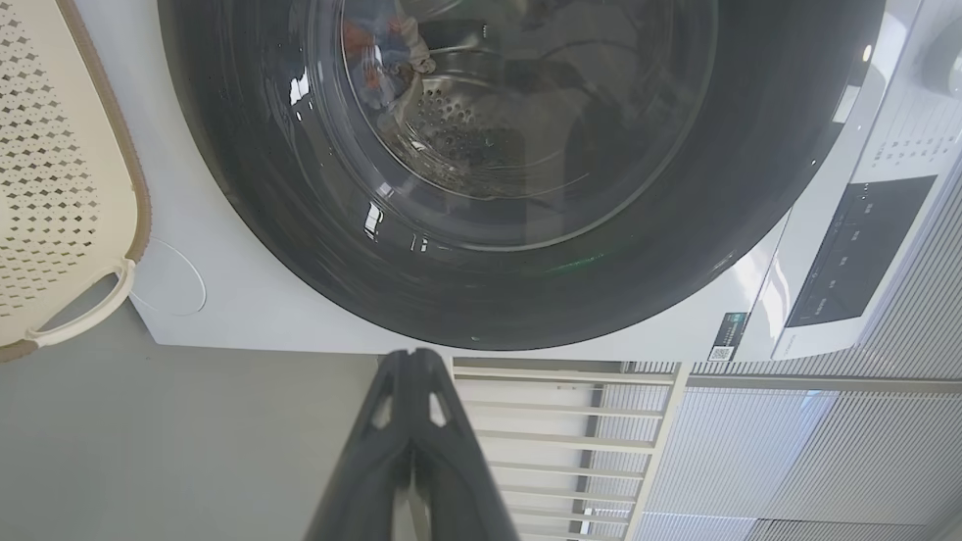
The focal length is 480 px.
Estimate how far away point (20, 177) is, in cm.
40.8
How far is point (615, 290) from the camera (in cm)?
40.5
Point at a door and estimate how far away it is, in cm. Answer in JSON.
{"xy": [268, 179], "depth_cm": 38.8}
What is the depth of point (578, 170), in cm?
40.7
